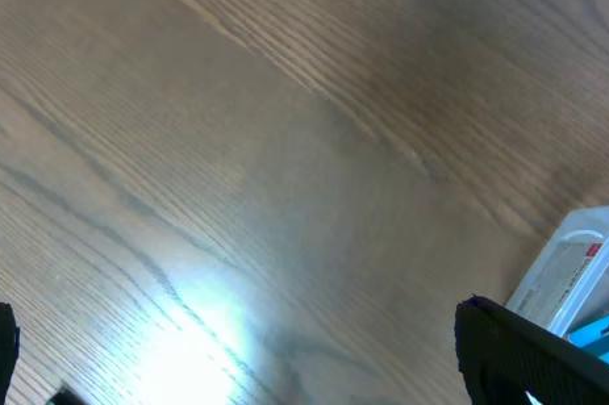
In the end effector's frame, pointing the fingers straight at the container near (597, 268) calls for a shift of 251 mm right and 126 mm down.
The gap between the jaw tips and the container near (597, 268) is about 329 mm.
